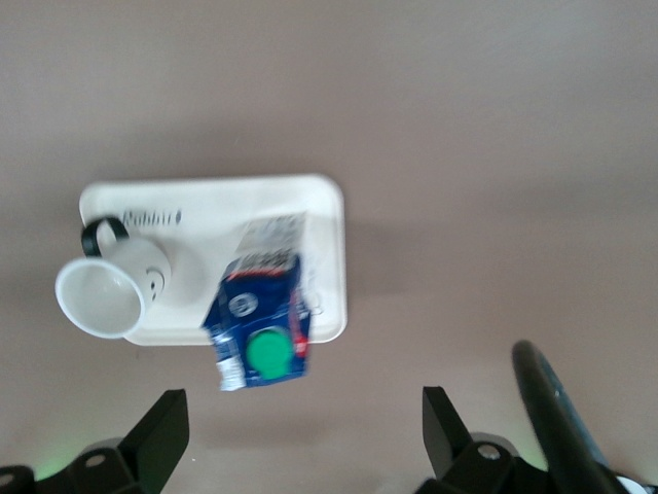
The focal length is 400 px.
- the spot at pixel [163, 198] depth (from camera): 46.4 centimeters
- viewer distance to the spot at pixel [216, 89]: 41.6 centimeters
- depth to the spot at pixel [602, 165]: 42.9 centimeters
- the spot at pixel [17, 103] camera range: 43.2 centimeters
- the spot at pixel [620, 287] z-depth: 48.5 centimeters
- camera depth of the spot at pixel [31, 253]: 50.5 centimeters
